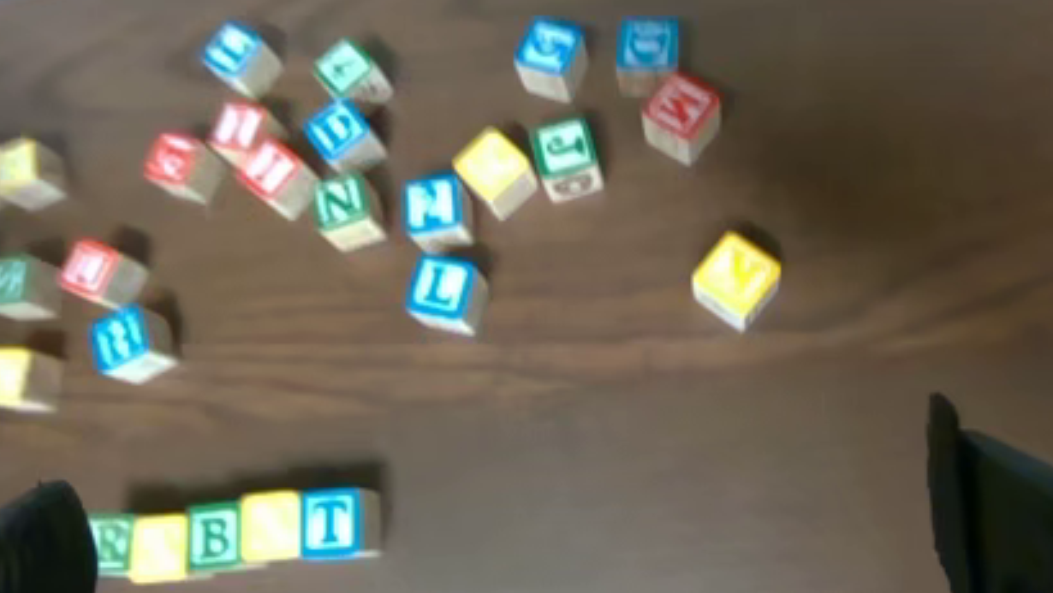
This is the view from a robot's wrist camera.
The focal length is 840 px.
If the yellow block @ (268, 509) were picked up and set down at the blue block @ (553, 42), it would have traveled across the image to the right.
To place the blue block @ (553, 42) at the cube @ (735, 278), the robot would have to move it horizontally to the right in the image.
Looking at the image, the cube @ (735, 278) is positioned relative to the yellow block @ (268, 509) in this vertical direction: up.
